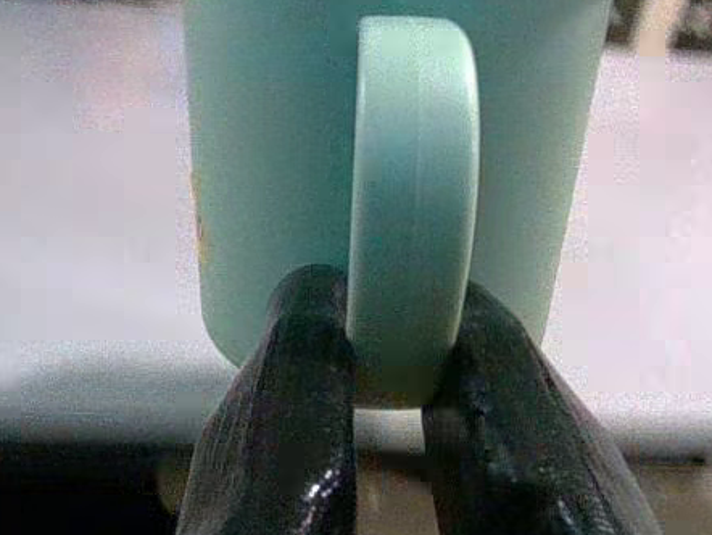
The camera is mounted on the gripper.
Who is nearer to the camera, point column 421, row 366 or point column 269, row 244?
Answer: Point column 421, row 366.
What's the z-distance of point column 334, row 87 from the camera?
Answer: 9.0 centimeters.
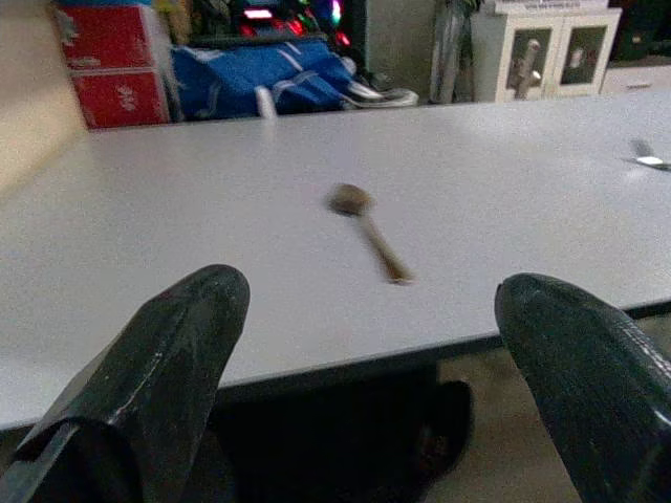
Who is nearer to the camera, point column 585, row 363 or point column 558, row 240?
Answer: Point column 585, row 363.
What's the z-distance of point column 506, row 306 from the camera?
Answer: 9.5 centimeters.
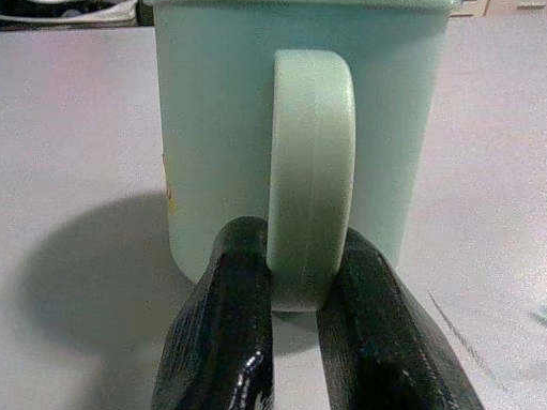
Who is nearer to the camera, point column 256, row 33 or point column 183, row 224?
Answer: Point column 256, row 33.
What's the z-distance of point column 492, row 215 from the camera?
Answer: 17.4 centimeters.
